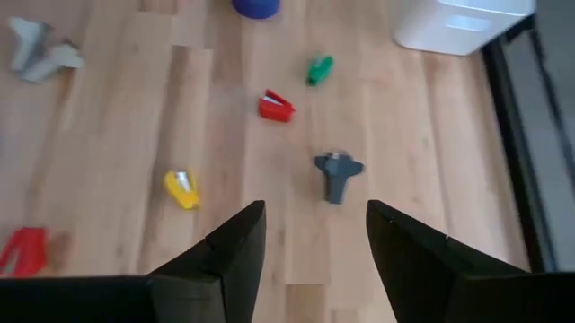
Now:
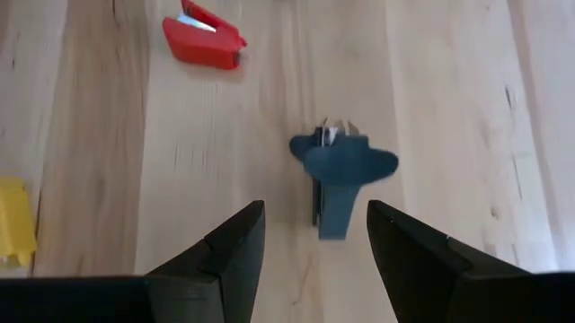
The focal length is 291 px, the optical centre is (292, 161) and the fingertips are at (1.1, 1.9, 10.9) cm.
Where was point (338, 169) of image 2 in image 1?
[339, 168]
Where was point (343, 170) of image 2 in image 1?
[339, 170]
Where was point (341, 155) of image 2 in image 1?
[341, 162]
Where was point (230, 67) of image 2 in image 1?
[286, 122]
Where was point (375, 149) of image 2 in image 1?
[355, 161]
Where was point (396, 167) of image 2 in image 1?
[365, 169]
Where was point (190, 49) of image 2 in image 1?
[269, 113]
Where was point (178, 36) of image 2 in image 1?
[264, 106]
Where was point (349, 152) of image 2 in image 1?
[342, 163]
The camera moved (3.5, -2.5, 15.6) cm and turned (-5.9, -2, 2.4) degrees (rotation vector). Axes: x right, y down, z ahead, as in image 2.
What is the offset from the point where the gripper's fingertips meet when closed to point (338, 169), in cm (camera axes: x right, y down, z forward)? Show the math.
Match in image 1: (339, 168)
Lens distortion: small
Without the rotation = (339, 168) rotated by (5.9, 2, -2.4) degrees = (349, 136)
Parallax in y = 136 − 169 = -33 px
Pixels from centre = 136 − 161 = -25 px
Depth = (focal length × move down − pixels from centre × move ahead) ÷ parallax = (291 × (-2.5) − (-25) × 15.6) ÷ (-33) = (-727.5 − (-390)) ÷ (-33) = -337.5 ÷ (-33) = 10.2 cm
Right of the camera = (x − centre x) × depth ÷ focal length = (338 − 292) × 10.2 ÷ 291 = 1.6 cm
Down from the camera = (y − centre y) × depth ÷ focal length = (169 − 161) × 10.2 ÷ 291 = 0.3 cm
Offset = (right, down, depth) − fingertips = (1.6, 0.3, 10.2) − (1.1, 1.9, 10.9) = (0.5, -1.6, -0.7) cm
Between the fingers? maybe
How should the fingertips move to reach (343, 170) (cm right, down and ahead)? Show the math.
Match in image 1: (339, 170)
Lens distortion: small
Without the rotation = (339, 170) rotated by (5.9, 2, -2.4) degrees = (349, 138)
Parallax in y = 138 − 170 = -32 px
Pixels from centre = 138 − 161 = -23 px
Depth = (focal length × move down − pixels from centre × move ahead) ÷ parallax = (291 × (-2.5) − (-23) × 15.6) ÷ (-32) = (-727.5 − (-358.8)) ÷ (-32) = -368.7 ÷ (-32) = 11.5 cm
Right of the camera = (x − centre x) × depth ÷ focal length = (343 − 292) × 11.5 ÷ 291 = 2.0 cm
Down from the camera = (y − centre y) × depth ÷ focal length = (170 − 161) × 11.5 ÷ 291 = 0.4 cm
Offset = (right, down, depth) − fingertips = (2.0, 0.4, 11.5) − (1.1, 1.9, 10.9) = (0.9, -1.5, 0.6) cm
Between the fingers? maybe
